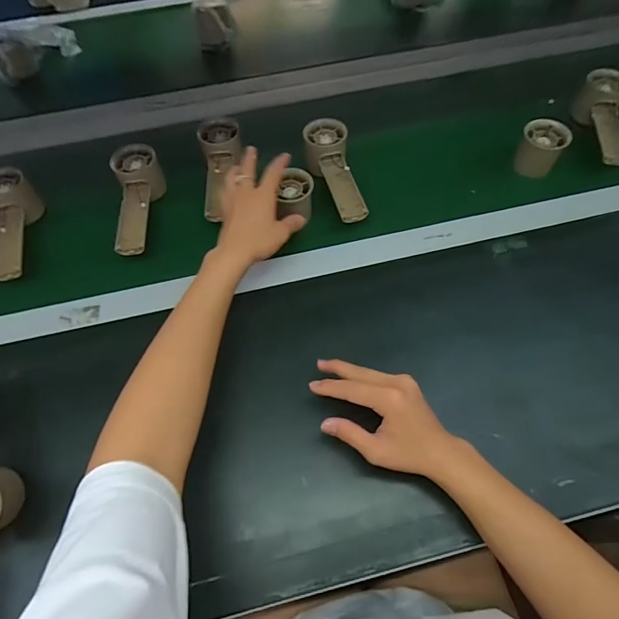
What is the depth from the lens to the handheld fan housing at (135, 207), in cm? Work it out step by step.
Edges: (132, 143), (138, 255)
Actual size across the line of sight ≈ 14.1 cm
Apparent size = sqrt((138 - 132)^2 + (255 - 143)^2) = 112 px
Focal length ≈ 420 px
Depth = focal length * actual size / apparent size = 420 * 14.1 / 112 = 52.9 cm
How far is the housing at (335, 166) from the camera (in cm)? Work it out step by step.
Edges: (320, 118), (347, 223)
Actual size across the line of sight ≈ 13.9 cm
Apparent size = sqrt((347 - 320)^2 + (223 - 118)^2) = 108 px
Depth = focal length * actual size / apparent size = 420 * 13.9 / 108 = 54.1 cm
